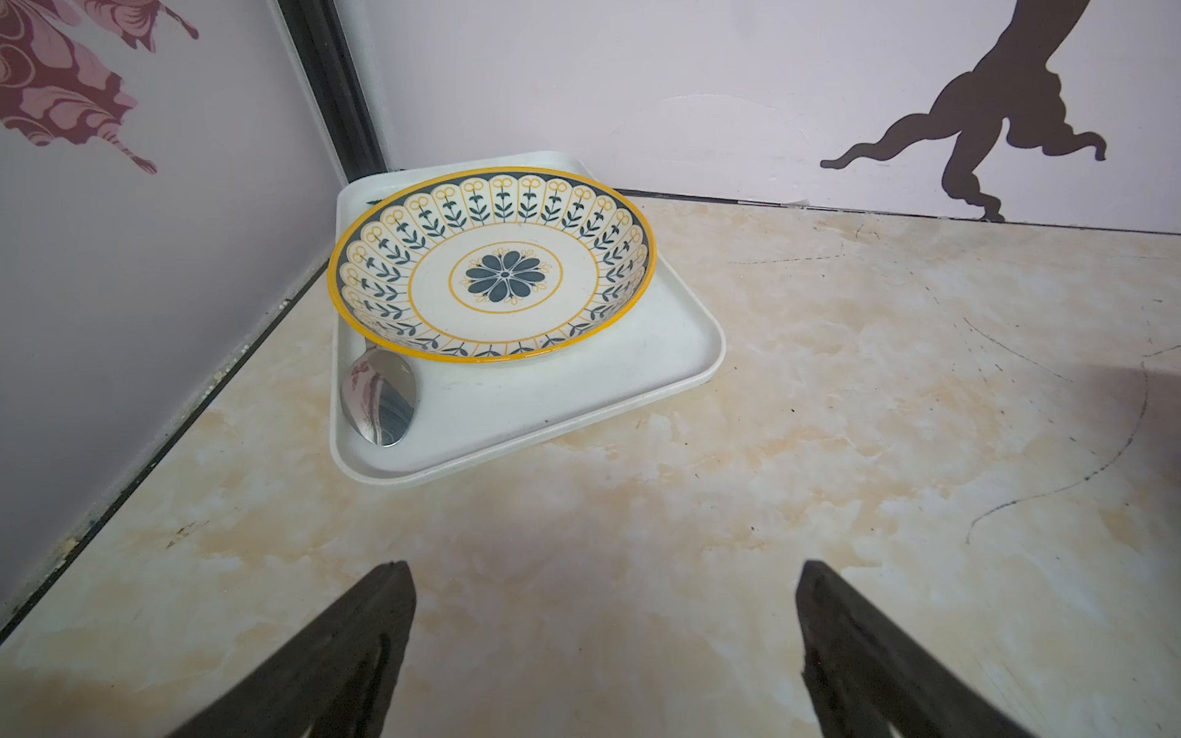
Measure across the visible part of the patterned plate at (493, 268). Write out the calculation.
Physical span ≈ 19.3 cm
Opposite edges: (329, 284), (654, 246)
Apparent span = sqrt((654 - 329)^2 + (284 - 246)^2) = 327 px
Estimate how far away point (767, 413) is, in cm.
22.9
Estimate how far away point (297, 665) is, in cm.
6.5
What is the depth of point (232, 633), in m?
0.154
